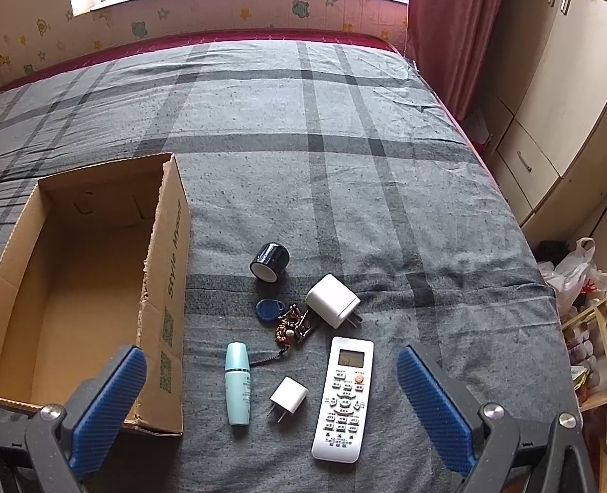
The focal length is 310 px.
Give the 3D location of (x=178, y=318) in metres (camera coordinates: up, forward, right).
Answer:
(-0.075, 0.292, -0.129)

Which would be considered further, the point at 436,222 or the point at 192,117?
the point at 192,117

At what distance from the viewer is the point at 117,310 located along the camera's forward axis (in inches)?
12.60

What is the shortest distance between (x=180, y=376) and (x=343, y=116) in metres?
0.56

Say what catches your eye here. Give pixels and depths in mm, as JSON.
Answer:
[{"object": "white remote", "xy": [344, 398], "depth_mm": 281}, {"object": "teal bottle", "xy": [238, 383], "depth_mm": 274}, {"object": "small white charger", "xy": [288, 396], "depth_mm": 272}, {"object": "blue fob", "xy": [268, 310], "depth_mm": 342}, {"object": "empty cardboard box", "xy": [173, 261], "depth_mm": 300}, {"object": "larger charger", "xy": [332, 301], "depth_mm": 336}]

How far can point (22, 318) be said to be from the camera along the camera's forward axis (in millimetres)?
246

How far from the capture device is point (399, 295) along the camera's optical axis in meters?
0.36

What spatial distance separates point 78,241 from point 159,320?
0.853 ft

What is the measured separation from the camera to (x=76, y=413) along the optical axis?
61 millimetres

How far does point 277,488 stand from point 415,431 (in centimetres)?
15.3

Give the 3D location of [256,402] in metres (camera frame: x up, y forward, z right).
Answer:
(-0.160, 0.282, -0.046)

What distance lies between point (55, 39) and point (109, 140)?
3.698ft

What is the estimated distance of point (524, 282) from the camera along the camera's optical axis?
381mm

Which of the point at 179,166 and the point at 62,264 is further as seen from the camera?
the point at 179,166

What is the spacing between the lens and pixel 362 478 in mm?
238

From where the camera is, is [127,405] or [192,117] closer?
[127,405]

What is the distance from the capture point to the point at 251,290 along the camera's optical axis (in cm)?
35.8

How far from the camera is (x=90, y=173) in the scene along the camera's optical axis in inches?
12.33
